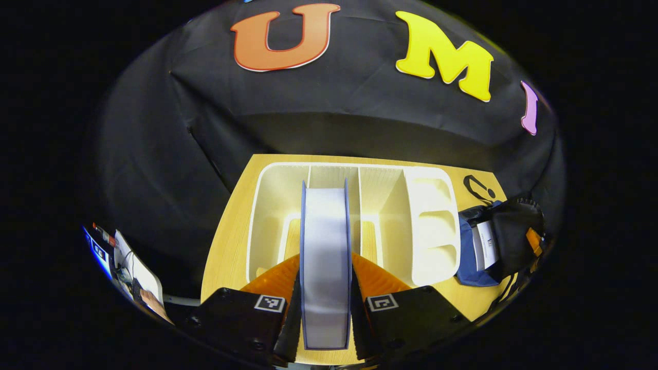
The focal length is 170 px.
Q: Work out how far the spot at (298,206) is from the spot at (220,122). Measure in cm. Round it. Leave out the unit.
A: 44
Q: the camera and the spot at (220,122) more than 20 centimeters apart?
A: yes
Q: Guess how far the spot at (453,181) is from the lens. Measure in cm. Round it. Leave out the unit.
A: 49
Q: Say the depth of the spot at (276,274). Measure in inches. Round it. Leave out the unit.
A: 4
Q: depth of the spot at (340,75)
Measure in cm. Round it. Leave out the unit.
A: 32
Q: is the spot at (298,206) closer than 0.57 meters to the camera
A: yes
